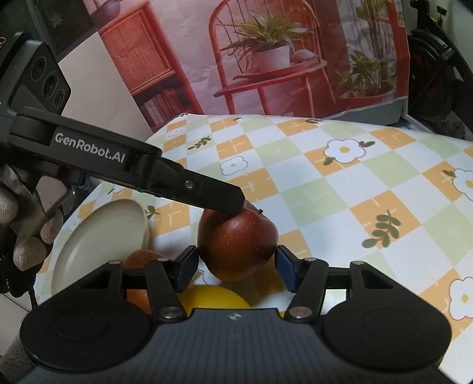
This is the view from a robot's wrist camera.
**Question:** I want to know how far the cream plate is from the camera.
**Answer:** 282 mm

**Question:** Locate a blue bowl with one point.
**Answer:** blue bowl not visible

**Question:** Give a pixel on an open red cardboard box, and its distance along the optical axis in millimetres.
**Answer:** not found

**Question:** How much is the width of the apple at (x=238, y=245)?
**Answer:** 51 mm

